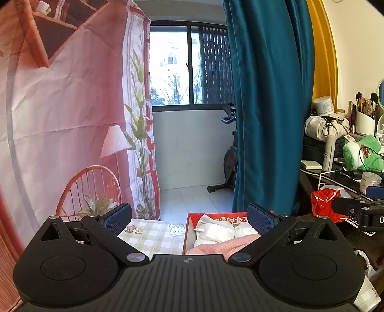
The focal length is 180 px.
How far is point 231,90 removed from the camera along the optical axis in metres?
2.298

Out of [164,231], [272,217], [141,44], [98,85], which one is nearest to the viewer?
[272,217]

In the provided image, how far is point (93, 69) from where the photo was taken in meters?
0.525

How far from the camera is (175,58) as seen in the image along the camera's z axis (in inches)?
80.77

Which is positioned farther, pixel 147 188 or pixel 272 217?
pixel 147 188

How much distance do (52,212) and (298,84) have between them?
90.5 centimetres

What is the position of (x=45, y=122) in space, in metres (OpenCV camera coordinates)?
(-0.376, -0.105, 0.349)

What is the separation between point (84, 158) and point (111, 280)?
22.86 inches

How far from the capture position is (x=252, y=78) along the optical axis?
0.586m

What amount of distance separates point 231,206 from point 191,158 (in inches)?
31.33

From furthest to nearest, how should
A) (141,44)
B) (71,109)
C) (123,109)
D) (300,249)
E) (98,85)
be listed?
(141,44)
(123,109)
(98,85)
(71,109)
(300,249)

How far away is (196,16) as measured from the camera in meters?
1.744

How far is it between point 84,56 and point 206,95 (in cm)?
196.9

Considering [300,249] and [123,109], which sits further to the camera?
[123,109]

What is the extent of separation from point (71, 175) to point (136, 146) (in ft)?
1.648

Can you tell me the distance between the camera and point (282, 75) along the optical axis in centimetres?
52.6

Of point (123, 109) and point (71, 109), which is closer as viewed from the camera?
point (71, 109)

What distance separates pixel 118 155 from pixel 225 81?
79.94 inches

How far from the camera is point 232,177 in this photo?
201.9cm

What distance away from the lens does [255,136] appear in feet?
2.123

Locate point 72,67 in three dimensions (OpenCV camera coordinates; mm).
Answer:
(-364, -295, 415)

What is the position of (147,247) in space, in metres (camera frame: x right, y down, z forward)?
(-0.150, 0.310, 0.592)

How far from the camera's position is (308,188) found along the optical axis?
82.6cm
